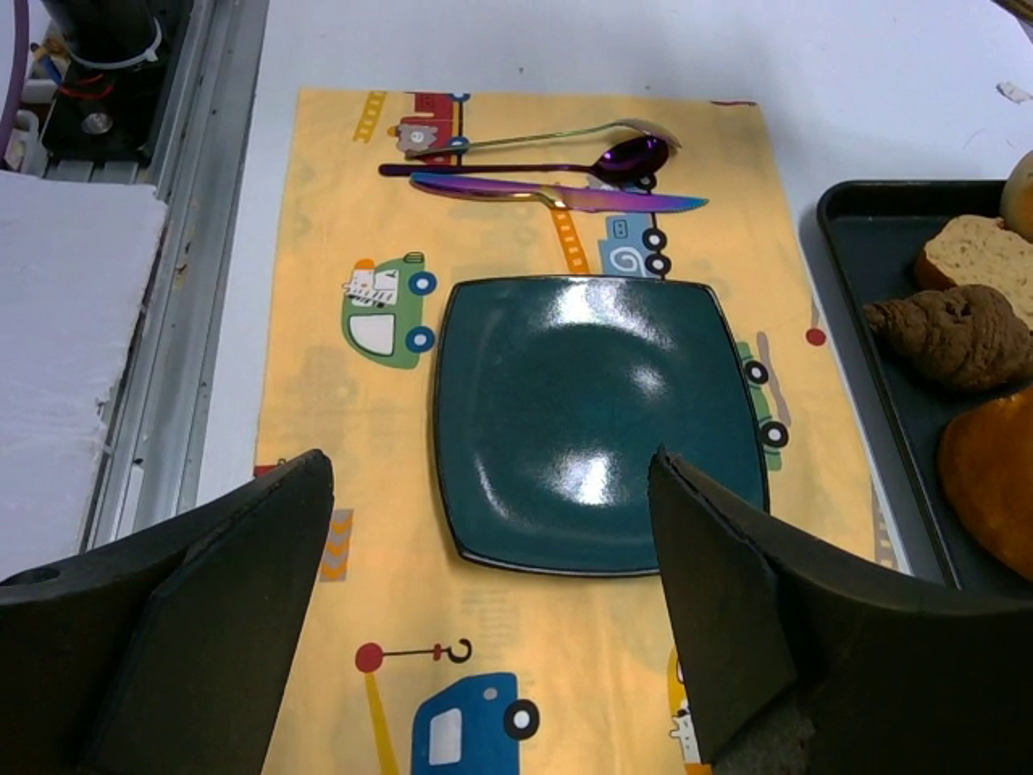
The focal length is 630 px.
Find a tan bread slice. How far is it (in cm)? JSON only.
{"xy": [974, 251], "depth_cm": 43.6}
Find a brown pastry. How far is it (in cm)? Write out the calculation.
Position in the image: (962, 338)
Endpoints: (940, 290), (964, 391)
Span in pixels = sqrt((964 - 940)^2 + (391 - 290)^2) = 104 px
True span: about 6.6 cm
Distance = focal length * true span / span in pixels = 630 * 6.6 / 104 = 40.0 cm
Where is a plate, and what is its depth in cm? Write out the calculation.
Position in the image: (568, 375)
Endpoints: (434, 426), (756, 426)
Span in pixels = 756 - 434 = 322 px
True span: about 18.4 cm
Distance = focal length * true span / span in pixels = 630 * 18.4 / 322 = 36.0 cm
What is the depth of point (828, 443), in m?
0.387
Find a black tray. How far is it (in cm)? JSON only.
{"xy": [877, 225], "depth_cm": 47.1}
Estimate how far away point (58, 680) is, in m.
0.059
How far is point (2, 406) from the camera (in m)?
0.352
